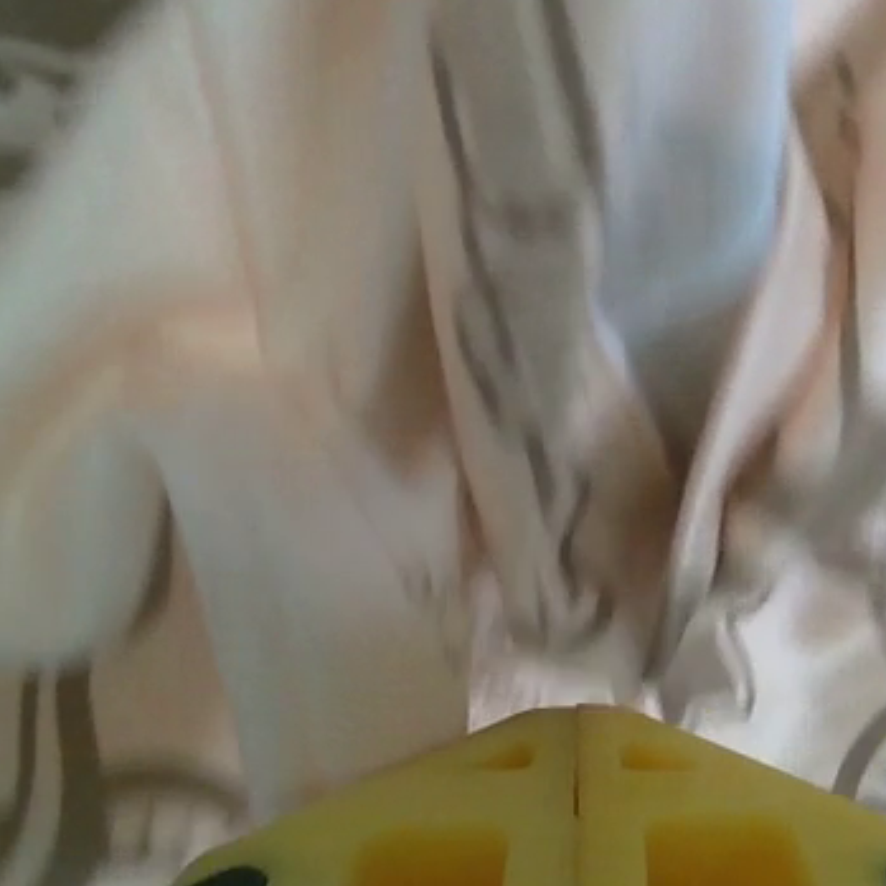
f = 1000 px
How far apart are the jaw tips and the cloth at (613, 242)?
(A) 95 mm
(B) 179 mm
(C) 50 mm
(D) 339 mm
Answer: C
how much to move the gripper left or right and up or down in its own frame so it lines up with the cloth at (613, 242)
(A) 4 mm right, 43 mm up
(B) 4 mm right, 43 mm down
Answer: A
